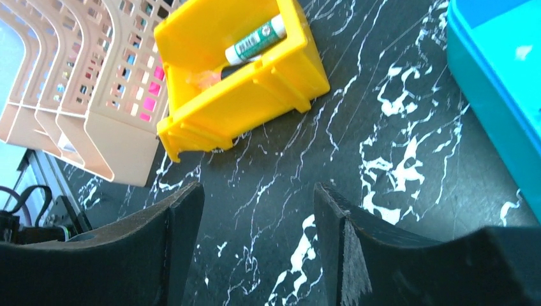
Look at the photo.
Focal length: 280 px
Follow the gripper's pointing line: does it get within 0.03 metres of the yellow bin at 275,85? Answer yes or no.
Yes.
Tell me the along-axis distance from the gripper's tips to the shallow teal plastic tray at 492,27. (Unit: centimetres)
About 10.1 centimetres.
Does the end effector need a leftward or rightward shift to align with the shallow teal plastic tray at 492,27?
Right.
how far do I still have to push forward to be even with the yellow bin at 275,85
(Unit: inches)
About 3.5 inches.
